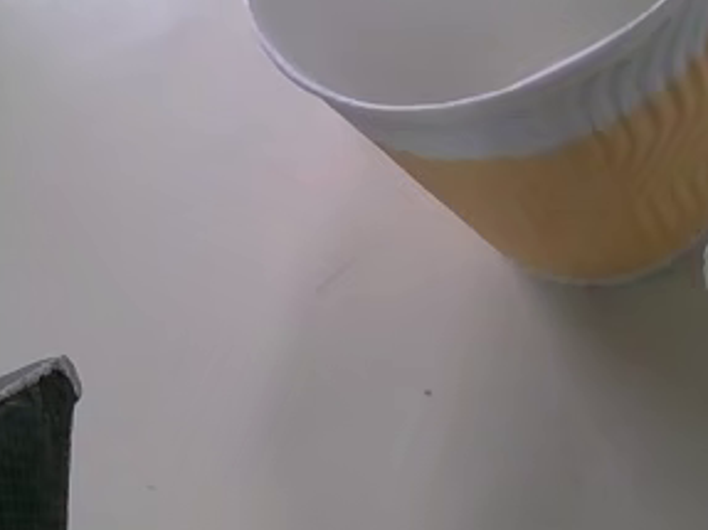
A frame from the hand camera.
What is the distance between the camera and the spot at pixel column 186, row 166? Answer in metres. about 0.227m
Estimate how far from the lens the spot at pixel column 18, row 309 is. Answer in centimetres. about 22.7cm
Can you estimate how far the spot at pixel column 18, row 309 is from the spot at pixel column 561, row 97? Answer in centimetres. about 15.6cm
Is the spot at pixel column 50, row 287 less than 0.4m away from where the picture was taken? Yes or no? yes
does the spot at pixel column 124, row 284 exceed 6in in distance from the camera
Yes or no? yes
